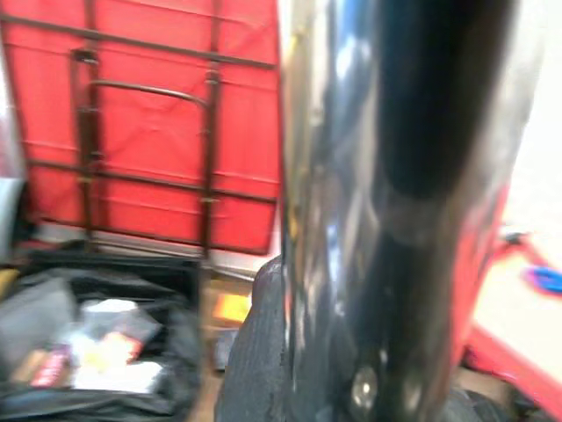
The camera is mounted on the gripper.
Which is at less depth: point 425,400 or point 111,322? Answer: point 425,400
How far apart, point to point, are point 132,290 and point 111,322? Answer: 0.087 meters
For point 386,107 and point 114,339, which is farther from the camera? Answer: point 114,339
Point 445,83 vs point 132,290: is the first one farther from the camera? Return a boolean. Answer: false
Does point 178,325 sit beyond the 0.6 meters mark from the camera? Return a boolean. Answer: true
Please determine how far apart point 445,83 and point 178,325 are. Answer: 0.888 meters
